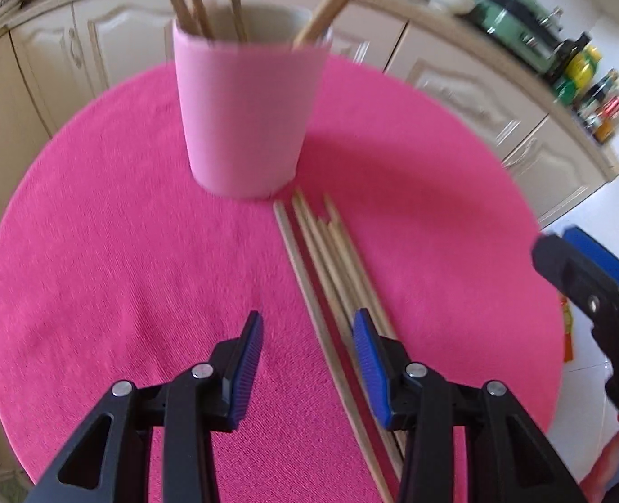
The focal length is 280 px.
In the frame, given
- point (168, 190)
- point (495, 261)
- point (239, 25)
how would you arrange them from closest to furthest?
1. point (239, 25)
2. point (168, 190)
3. point (495, 261)

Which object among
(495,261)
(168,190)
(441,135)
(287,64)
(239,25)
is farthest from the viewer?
(441,135)

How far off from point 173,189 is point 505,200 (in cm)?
32.2

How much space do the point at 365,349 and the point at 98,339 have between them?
0.471ft

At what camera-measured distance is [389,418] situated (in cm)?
6.5

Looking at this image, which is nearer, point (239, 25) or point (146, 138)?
point (239, 25)

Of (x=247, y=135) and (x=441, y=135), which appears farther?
(x=441, y=135)

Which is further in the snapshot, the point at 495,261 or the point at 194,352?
the point at 495,261

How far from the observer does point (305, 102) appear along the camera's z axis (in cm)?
12.6

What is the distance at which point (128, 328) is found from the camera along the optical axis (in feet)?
0.41

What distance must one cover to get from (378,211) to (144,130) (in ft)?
0.65

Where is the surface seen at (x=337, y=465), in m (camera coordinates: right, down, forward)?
(0.016, 0.119, 0.120)

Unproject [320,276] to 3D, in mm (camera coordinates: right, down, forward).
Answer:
(6, 14, 163)

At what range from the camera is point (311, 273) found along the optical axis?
163 mm

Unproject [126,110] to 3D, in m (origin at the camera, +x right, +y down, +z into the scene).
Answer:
(-0.165, -0.127, 0.186)

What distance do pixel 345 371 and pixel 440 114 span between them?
0.31 m

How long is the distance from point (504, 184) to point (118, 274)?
38.0 cm

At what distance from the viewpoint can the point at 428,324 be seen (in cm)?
16.8

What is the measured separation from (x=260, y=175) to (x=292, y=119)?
1.67 inches

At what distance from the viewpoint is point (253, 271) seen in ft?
0.52

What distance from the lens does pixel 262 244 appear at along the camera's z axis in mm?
165

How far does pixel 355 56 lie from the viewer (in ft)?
1.45

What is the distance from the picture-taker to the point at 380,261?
179mm
